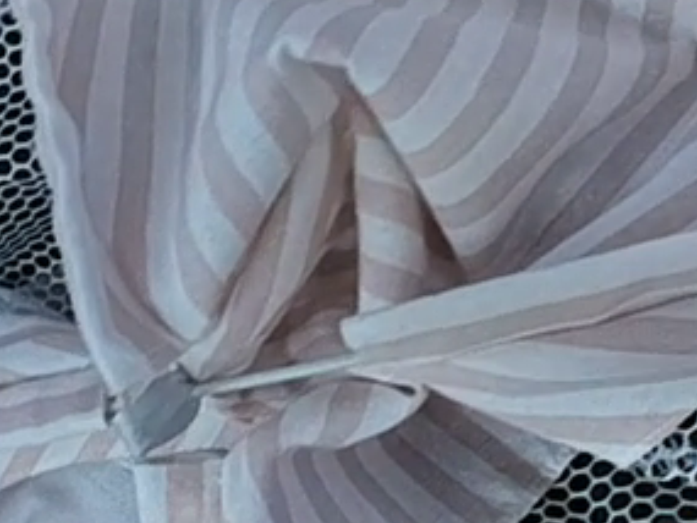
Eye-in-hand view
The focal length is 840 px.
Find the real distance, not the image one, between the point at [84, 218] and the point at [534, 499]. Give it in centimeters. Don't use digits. thirteen centimetres
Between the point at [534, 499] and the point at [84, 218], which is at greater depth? the point at [534, 499]
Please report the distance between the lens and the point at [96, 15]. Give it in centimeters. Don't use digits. eighteen centimetres
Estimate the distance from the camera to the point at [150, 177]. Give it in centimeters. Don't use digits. eighteen centimetres
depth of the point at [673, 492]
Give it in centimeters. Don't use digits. nineteen centimetres
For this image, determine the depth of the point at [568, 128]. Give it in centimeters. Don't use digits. eighteen centimetres
